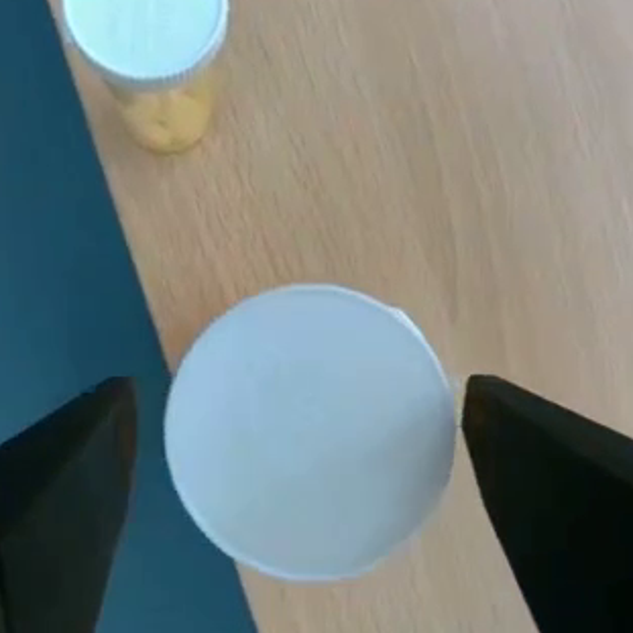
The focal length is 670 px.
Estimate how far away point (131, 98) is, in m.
0.12
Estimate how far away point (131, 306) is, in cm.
20.9
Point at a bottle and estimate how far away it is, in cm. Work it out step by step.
Location: (149, 29)
Edges: (72, 45), (222, 45)
Size in pixels = 222 − 72 = 150 px
True size ≈ 2.5 cm
Depth = focal length × true size ÷ size in pixels = 670 × 2.5 ÷ 150 = 11.2 cm
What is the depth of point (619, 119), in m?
0.17
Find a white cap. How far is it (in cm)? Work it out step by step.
Location: (308, 432)
Edges: (198, 524), (422, 335)
Size in pixels = √((422 − 198)² + (524 − 335)²) = 293 px
True size ≈ 4.5 cm
Depth = focal length × true size ÷ size in pixels = 670 × 4.5 ÷ 293 = 10.3 cm
